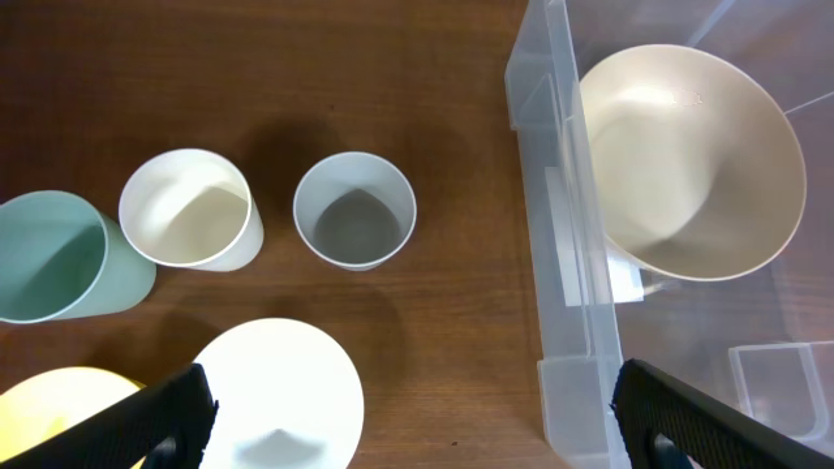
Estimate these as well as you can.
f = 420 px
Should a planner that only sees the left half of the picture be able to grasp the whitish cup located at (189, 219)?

yes

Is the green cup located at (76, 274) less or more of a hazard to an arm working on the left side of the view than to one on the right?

more

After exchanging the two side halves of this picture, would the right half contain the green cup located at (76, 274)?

yes

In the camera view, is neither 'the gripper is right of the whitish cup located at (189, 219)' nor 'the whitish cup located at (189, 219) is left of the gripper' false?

yes

